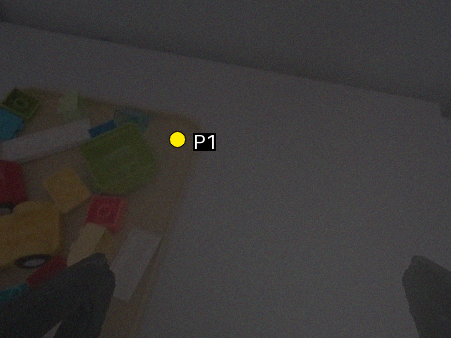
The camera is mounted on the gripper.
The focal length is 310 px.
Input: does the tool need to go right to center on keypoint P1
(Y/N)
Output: N
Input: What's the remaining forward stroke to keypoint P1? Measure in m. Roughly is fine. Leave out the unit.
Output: 0.29
